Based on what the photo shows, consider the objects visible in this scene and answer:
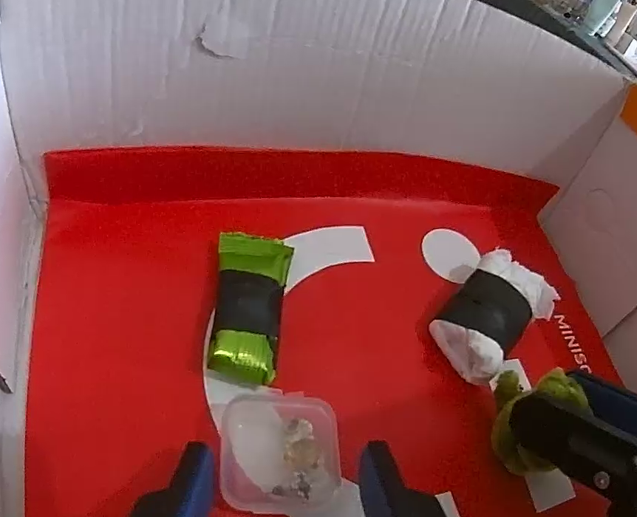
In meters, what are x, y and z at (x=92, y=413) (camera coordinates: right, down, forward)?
(-0.070, 0.045, 0.121)

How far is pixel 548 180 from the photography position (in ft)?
0.753

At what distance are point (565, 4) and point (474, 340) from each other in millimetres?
1144

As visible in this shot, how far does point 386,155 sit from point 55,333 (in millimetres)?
153

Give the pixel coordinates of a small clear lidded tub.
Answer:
[281,456]

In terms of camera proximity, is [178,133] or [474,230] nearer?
[178,133]

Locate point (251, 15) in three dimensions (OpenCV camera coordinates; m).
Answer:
(-0.021, -0.086, 0.141)

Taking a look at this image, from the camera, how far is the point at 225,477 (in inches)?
4.59

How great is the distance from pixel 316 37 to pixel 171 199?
0.088 m

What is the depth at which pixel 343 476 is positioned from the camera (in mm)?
128

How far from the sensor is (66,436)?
0.113 metres

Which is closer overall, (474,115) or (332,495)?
(332,495)

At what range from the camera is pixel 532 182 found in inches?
8.99

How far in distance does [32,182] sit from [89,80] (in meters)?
0.048

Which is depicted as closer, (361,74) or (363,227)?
(361,74)

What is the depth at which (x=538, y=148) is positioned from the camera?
0.696ft

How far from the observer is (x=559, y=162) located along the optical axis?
22.0cm

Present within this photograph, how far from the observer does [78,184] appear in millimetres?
164

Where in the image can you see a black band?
(249, 308)
